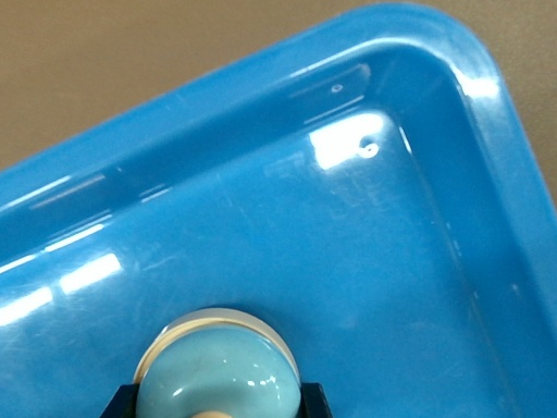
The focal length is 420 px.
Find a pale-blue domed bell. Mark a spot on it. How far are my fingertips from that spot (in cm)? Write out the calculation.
Where the fingertips would meet: pixel (219, 402), depth ≈ 16.4 cm
Pale-blue domed bell: pixel (213, 416), depth ≈ 12.5 cm
Ahead = object depth − fingertip depth = 12.5 − 16.4 = -3.9 cm
Right of the fingertips ≈ 0.1 cm
Down from the fingertips ≈ -1.0 cm
Total distance = √(ahead² + right² + down²) = √((-3.9)² + 0.1² + (-1.0)²) = 4.0 cm
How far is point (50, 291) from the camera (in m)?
0.17
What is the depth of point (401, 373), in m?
0.17
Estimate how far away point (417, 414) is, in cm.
16.8
